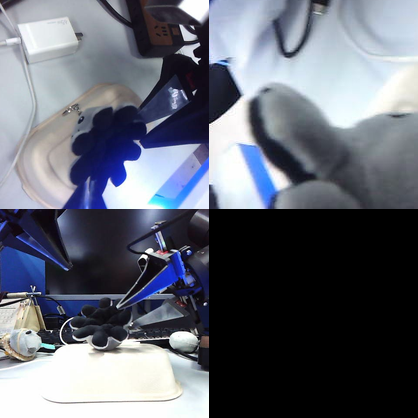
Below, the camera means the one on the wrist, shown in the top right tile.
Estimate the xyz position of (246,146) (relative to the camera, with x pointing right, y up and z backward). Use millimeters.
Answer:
(-70, -45, -483)

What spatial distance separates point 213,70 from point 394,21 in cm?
138.9

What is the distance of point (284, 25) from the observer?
415 millimetres

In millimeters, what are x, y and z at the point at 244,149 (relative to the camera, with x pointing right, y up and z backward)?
(-71, -47, -474)

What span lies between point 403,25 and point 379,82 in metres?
0.036

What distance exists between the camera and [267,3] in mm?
383

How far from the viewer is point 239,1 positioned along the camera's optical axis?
15.28 inches

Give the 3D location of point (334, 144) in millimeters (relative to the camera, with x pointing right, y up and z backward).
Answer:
(4, -8, -92)

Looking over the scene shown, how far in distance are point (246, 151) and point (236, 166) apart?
1.9 cm

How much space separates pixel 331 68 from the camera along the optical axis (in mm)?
325

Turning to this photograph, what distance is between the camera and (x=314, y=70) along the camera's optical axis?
346 millimetres

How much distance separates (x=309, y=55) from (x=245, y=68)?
14.7 cm

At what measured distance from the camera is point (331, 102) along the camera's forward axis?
0.315 metres

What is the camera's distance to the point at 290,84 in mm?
382

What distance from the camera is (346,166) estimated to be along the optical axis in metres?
0.091

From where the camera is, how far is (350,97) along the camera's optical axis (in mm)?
292
